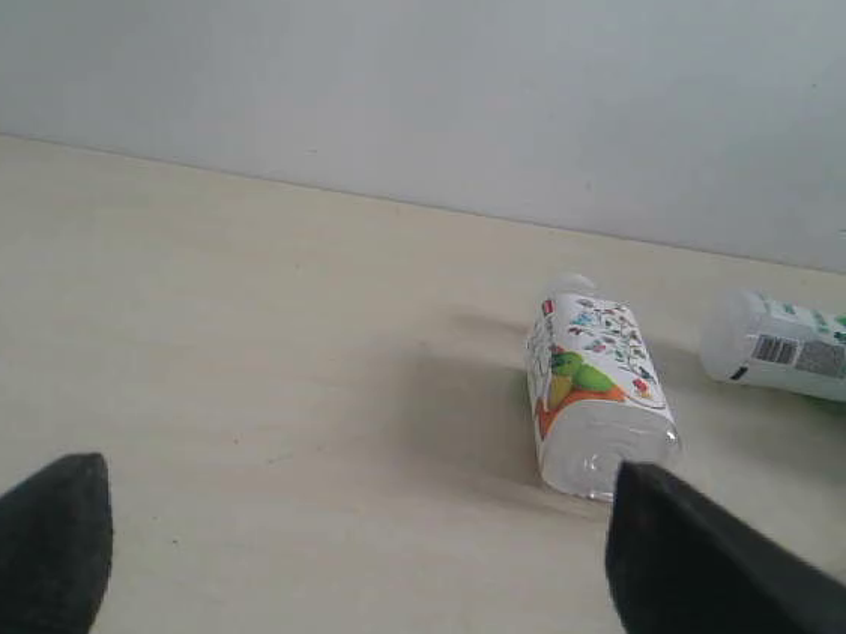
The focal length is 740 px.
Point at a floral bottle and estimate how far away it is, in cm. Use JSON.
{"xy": [594, 397], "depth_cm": 36.2}
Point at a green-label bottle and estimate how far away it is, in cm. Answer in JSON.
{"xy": [783, 346], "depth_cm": 47.5}
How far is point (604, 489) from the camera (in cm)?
38.3
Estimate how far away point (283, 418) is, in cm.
40.5
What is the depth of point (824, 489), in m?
0.43
